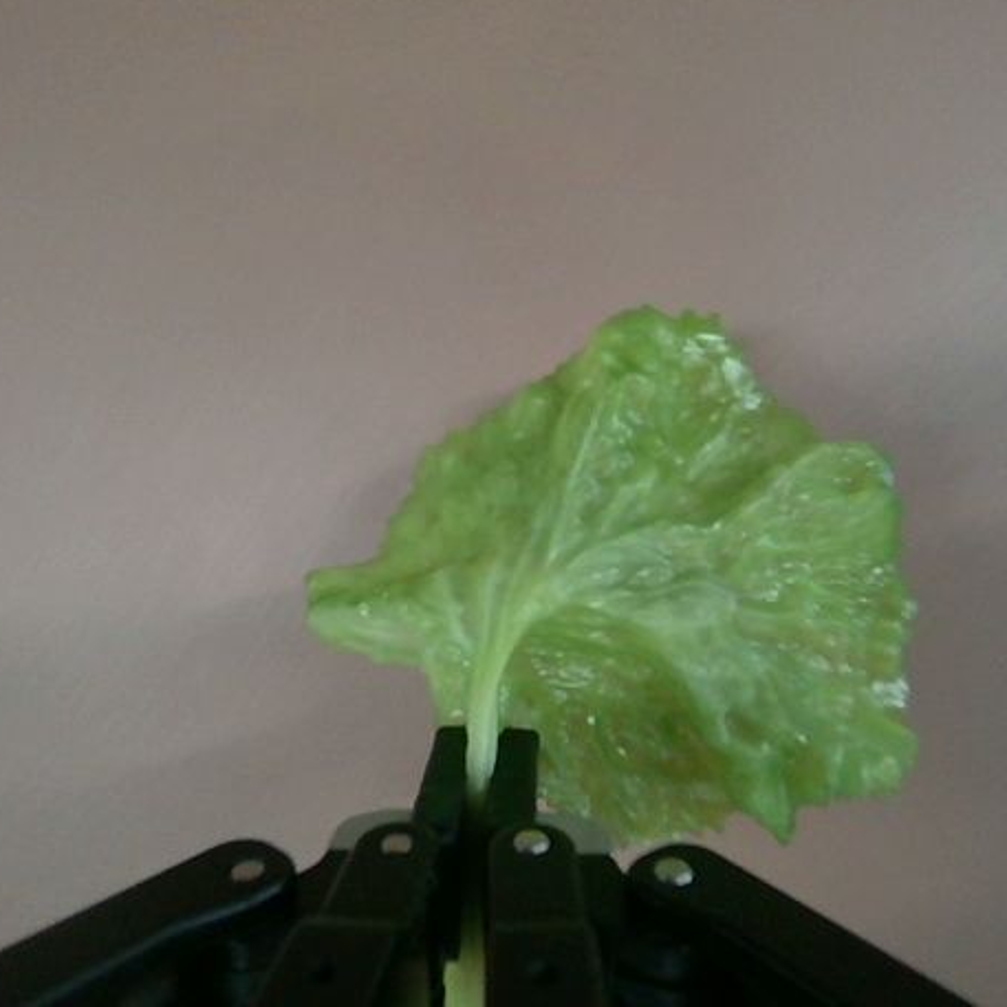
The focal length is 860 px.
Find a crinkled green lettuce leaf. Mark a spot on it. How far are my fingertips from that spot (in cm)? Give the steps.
Where the fingertips would meet: at (484, 810), depth: about 16.4 cm
Crinkled green lettuce leaf: at (631, 567), depth: about 15.6 cm
Forward = object depth - fingertip depth = 15.6 - 16.4 = -0.8 cm
Right of the fingertips: about 2.7 cm
Down from the fingertips: about -4.8 cm
Total distance = sqrt(forward^2 + right^2 + down^2) = sqrt((-0.8)^2 + 2.7^2 + (-4.8)^2) = 5.6 cm
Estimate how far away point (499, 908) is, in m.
0.104
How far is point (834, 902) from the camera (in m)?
0.248
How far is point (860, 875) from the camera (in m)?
0.247
